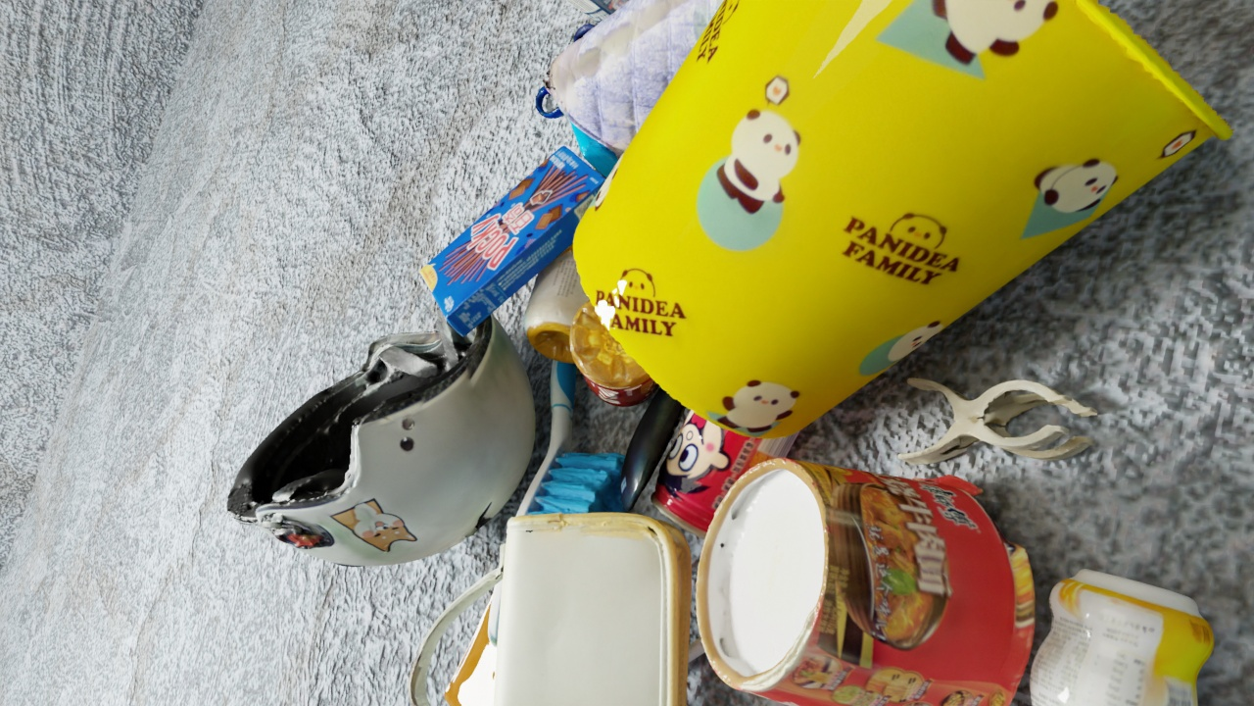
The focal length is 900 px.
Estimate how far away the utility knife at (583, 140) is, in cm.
78.5
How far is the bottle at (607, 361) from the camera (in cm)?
60.3
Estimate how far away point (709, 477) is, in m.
0.54
